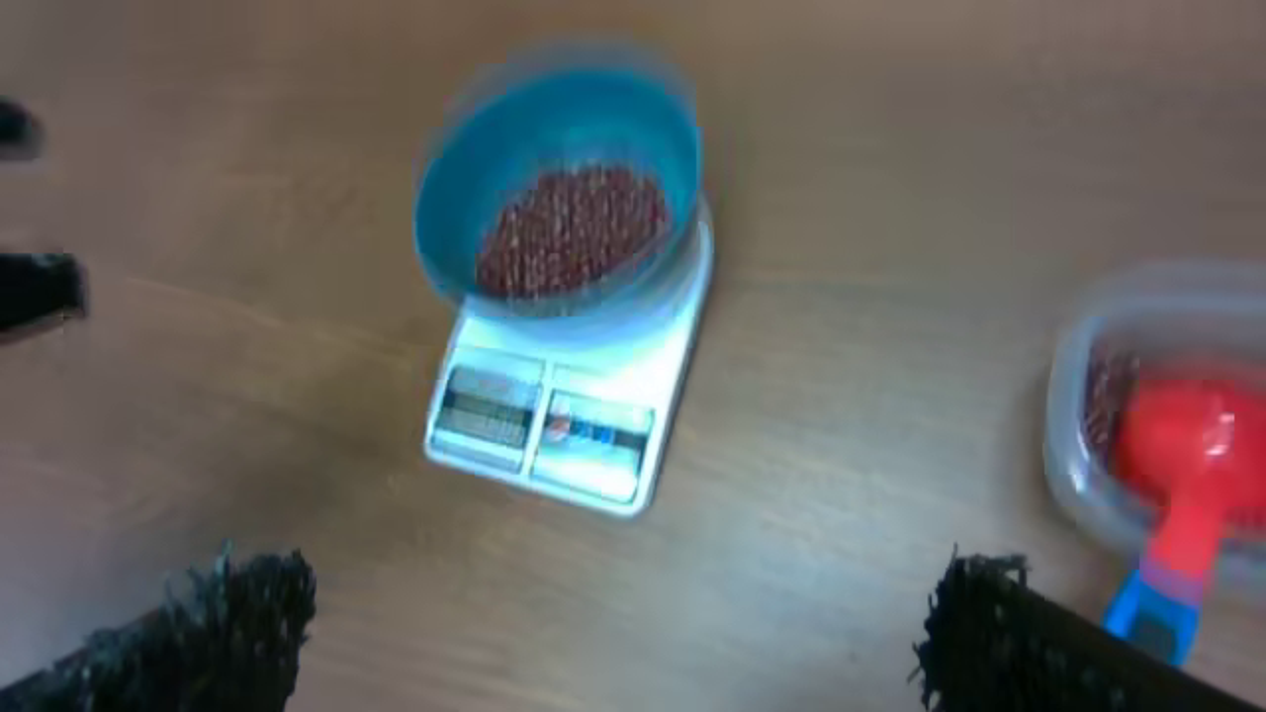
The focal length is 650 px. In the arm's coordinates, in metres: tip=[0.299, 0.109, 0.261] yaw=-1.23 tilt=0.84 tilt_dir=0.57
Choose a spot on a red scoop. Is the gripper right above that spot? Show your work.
Red scoop: at (1193, 418)
Spot straight below the gripper: (752, 606)
Offset right in the picture ~ 0.196 m
Offset up in the picture ~ 0.077 m
Picture right, in the arm's axes = (cos(yaw), sin(yaw)) = (cos(-1.23), sin(-1.23)) = (0.334, -0.942)
Picture up, in the arm's axes = (-sin(yaw), cos(yaw)) = (0.942, 0.334)
Move = offset right * picture right + offset up * picture up = 0.196 * (0.334, -0.942) + 0.077 * (0.942, 0.334) = (0.138, -0.159) m
Goal = tip + move = (0.299, 0.109) + (0.138, -0.159) = (0.437, -0.050) m
Length of the move = sqrt(0.138**2 + (-0.159)**2) = 0.211 m
Lined up (within 0.02 m)? 0.211 >= 0.02, so no
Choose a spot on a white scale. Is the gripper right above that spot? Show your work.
White scale: at (560, 386)
Spot straight below the gripper: (752, 606)
Offset right in the picture ~ -0.108 m
Offset up in the picture ~ 0.125 m
Picture right, in the arm's axes = (cos(yaw), sin(yaw)) = (cos(-1.23), sin(-1.23)) = (0.334, -0.942)
Picture up, in the arm's axes = (-sin(yaw), cos(yaw)) = (0.942, 0.334)
Move = offset right * picture right + offset up * picture up = -0.108 * (0.334, -0.942) + 0.125 * (0.942, 0.334) = (0.082, 0.143) m
Goal = tip + move = (0.299, 0.109) + (0.082, 0.143) = (0.381, 0.252) m
Length of the move = sqrt(0.082**2 + 0.143**2) = 0.165 m
Lined up (within 0.02 m)? 0.165 >= 0.02, so no
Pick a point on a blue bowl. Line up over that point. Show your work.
Blue bowl: at (574, 107)
Spot straight below the gripper: (752, 606)
Offset right in the picture ~ -0.087 m
Offset up in the picture ~ 0.289 m
Picture right, in the arm's axes = (cos(yaw), sin(yaw)) = (cos(-1.23), sin(-1.23)) = (0.334, -0.942)
Picture up, in the arm's axes = (-sin(yaw), cos(yaw)) = (0.942, 0.334)
Move = offset right * picture right + offset up * picture up = -0.087 * (0.334, -0.942) + 0.289 * (0.942, 0.334) = (0.243, 0.178) m
Goal = tip + move = (0.299, 0.109) + (0.243, 0.178) = (0.542, 0.287) m
Length of the move = sqrt(0.243**2 + 0.178**2) = 0.301 m
Lined up before moving (within 0.02 m)? 0.301 >= 0.02, so no
